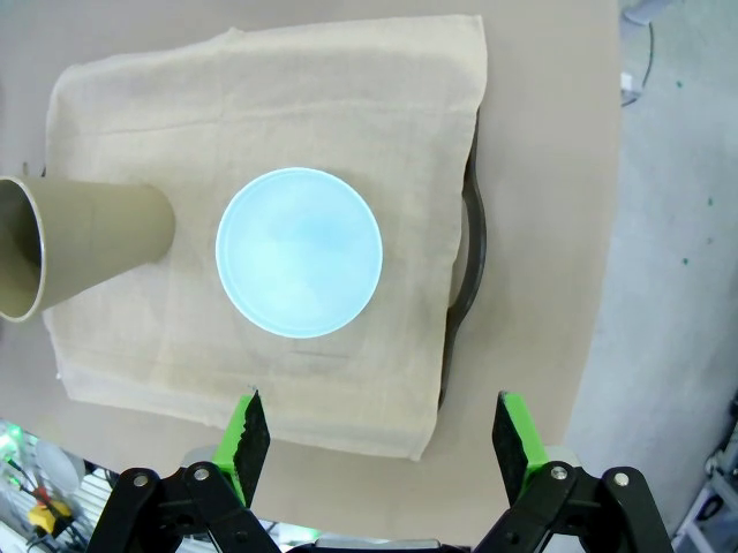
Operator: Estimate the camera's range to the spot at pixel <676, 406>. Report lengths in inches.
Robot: 49.0 in.
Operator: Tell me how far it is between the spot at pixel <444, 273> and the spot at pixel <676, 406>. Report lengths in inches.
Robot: 59.9 in.
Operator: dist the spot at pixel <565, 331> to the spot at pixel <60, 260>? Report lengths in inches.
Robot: 14.4 in.
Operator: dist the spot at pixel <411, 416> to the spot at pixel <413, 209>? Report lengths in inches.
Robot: 6.5 in.
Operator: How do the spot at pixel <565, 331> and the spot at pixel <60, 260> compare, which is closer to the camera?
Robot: The spot at pixel <60, 260>.
